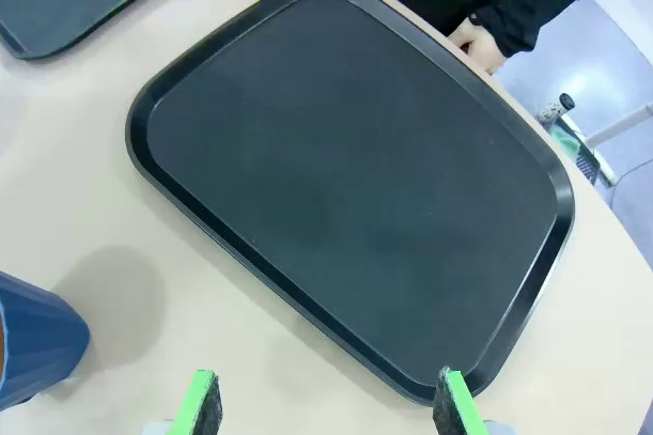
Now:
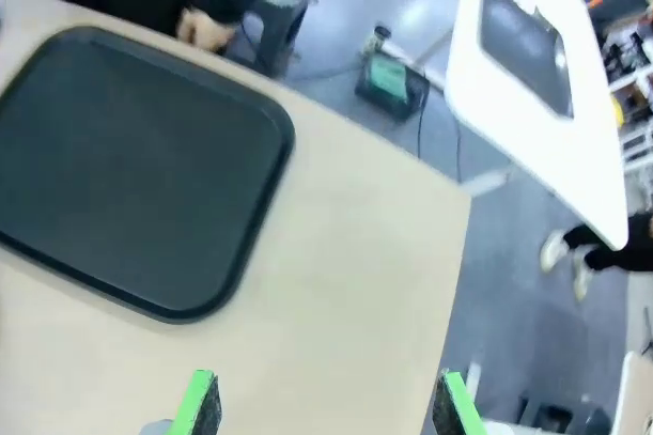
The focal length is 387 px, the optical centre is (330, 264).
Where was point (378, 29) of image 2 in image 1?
[563, 96]
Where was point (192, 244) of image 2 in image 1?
[457, 302]
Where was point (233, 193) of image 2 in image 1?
[508, 254]
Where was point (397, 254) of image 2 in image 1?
[618, 366]
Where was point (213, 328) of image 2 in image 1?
hidden
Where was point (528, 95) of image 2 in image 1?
out of view
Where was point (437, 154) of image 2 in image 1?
hidden
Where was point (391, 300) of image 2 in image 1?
[601, 413]
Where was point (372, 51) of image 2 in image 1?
[553, 117]
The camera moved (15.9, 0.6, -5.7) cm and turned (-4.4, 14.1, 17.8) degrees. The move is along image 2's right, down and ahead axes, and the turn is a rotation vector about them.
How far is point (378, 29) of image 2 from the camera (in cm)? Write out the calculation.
In image 1: (563, 96)
Lens distortion: too large to triangulate
Depth ≈ 145.5 cm
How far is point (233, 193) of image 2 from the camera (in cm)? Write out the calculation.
In image 1: (508, 254)
Lens distortion: too large to triangulate
Depth ≈ 38.4 cm
